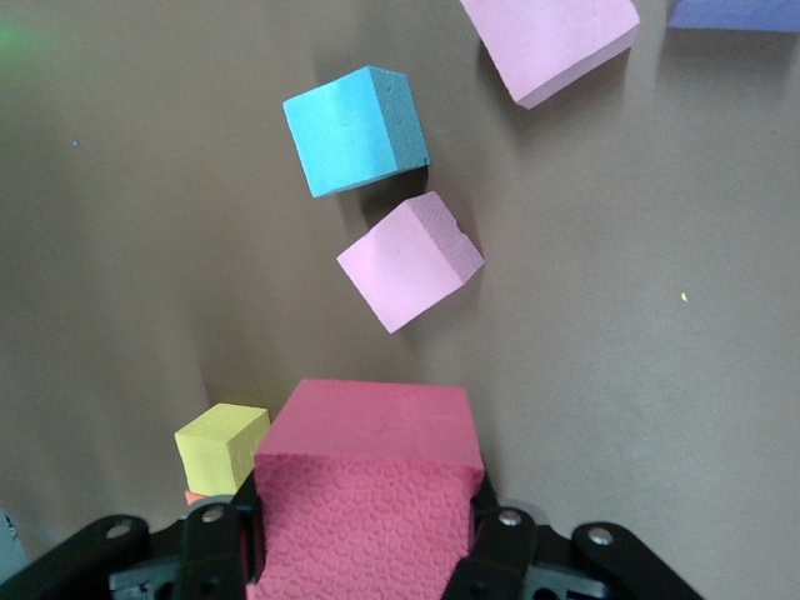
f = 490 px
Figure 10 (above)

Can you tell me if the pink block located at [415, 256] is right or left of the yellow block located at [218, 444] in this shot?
Right

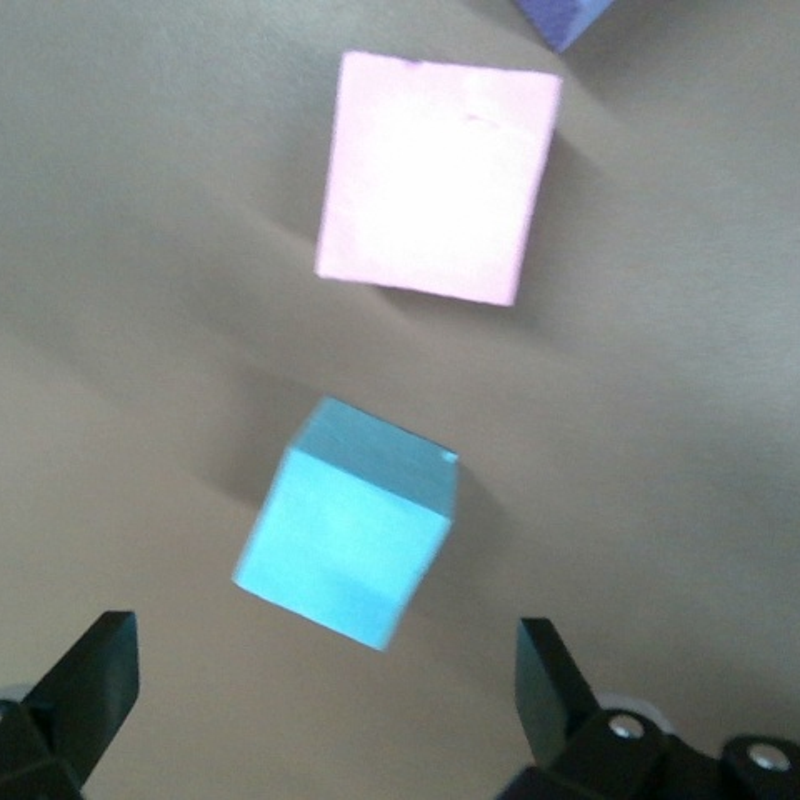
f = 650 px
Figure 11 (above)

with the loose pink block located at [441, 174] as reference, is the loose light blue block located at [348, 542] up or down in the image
Down

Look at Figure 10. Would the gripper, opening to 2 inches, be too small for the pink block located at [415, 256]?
Yep

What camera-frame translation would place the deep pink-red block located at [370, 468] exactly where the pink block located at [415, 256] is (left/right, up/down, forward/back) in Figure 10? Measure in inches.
Right 0.6 inches, then up 2.8 inches, then forward 6.4 inches

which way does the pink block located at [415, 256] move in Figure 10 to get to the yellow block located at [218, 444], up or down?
Down

